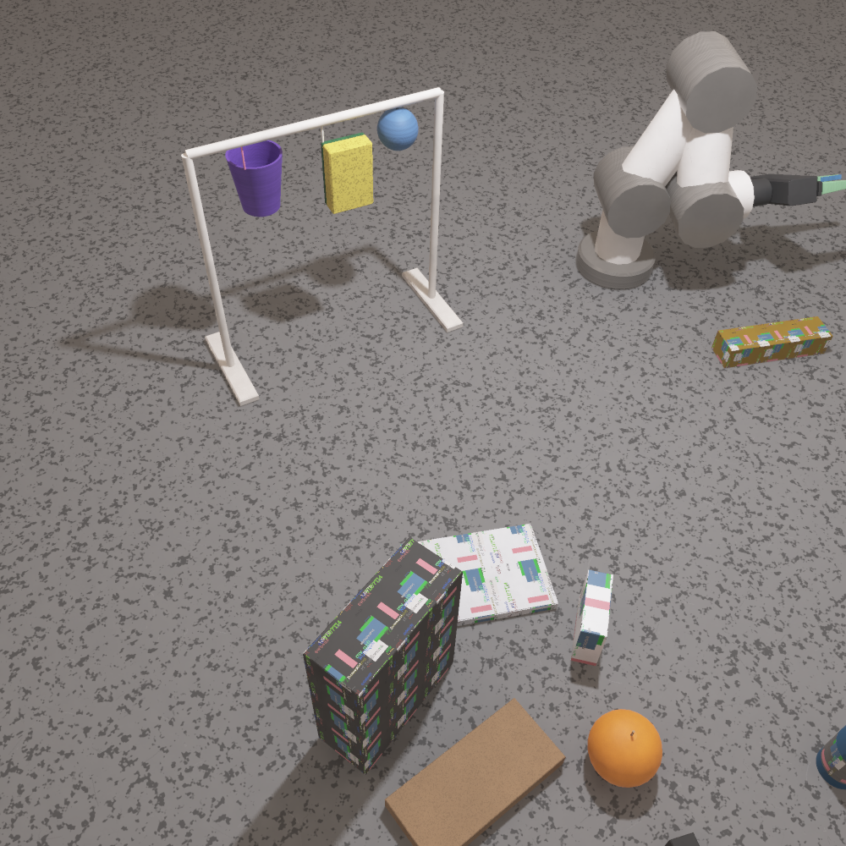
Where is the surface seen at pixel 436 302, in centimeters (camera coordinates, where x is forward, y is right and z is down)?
(141.7, 2.2, -20.2)

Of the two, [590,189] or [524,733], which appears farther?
[590,189]

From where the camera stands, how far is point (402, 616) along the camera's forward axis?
81.7cm

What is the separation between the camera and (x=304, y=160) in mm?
1712

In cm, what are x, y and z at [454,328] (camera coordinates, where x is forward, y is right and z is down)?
(138.7, 5.2, -15.4)

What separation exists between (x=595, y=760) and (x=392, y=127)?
82.1 cm

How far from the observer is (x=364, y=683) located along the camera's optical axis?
77.2cm

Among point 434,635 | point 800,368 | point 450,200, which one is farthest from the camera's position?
point 450,200

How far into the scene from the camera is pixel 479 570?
42.44 inches

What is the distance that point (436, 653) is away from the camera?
92.0cm

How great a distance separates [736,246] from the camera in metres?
1.555

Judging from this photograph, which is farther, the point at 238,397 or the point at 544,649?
the point at 238,397

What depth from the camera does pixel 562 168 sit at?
67.40 inches

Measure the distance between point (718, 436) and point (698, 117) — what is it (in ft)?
1.536

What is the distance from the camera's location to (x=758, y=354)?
133.8cm

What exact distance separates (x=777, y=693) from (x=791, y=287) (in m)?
0.773

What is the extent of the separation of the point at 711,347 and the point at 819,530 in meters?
0.362
